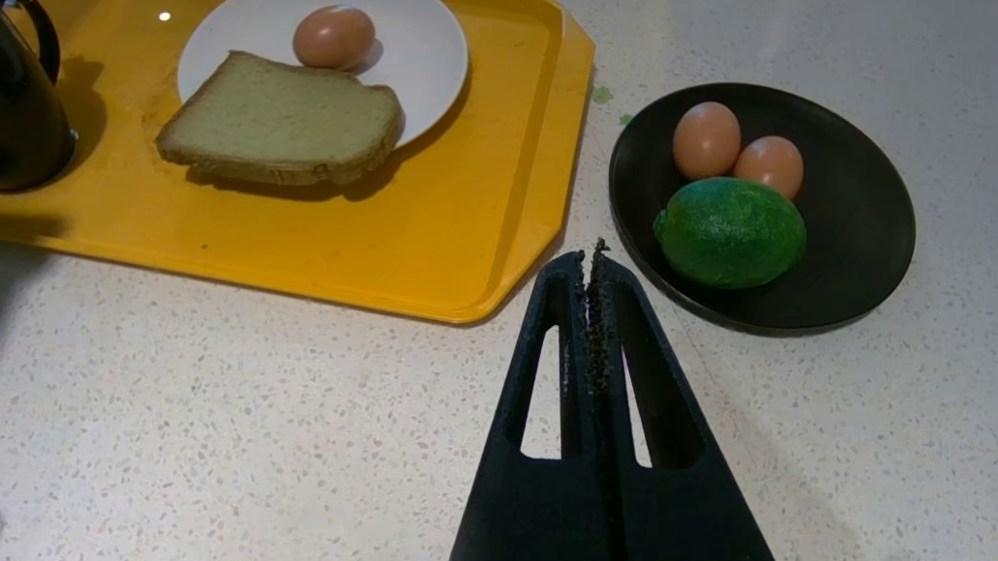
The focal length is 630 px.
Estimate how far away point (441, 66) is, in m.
0.45
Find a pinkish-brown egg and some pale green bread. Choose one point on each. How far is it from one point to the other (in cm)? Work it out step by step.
Pinkish-brown egg: at (769, 162), depth: about 38.4 cm
Pale green bread: at (283, 124), depth: about 40.3 cm
Gap in the image plane: about 30.9 cm
Depth gap = 40.3 - 38.4 = 1.9 cm
Distance = sqrt(gap in the image plane^2 + depth gap^2) = sqrt(30.9^2 + 1.9^2) = 31.0 cm
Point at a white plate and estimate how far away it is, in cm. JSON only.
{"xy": [420, 66], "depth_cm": 45.2}
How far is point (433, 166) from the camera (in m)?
0.43
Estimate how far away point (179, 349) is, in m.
0.36
